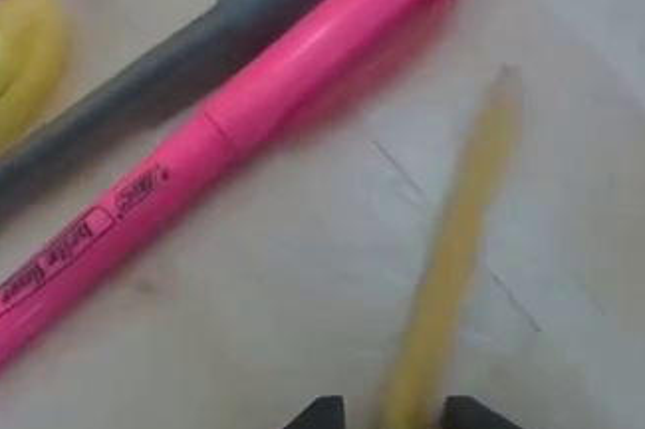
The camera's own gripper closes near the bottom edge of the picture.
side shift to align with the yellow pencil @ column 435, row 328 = right: 0.7 centimeters
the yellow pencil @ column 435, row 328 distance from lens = 11.1 centimeters
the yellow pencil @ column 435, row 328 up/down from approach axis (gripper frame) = up: 1.4 centimeters
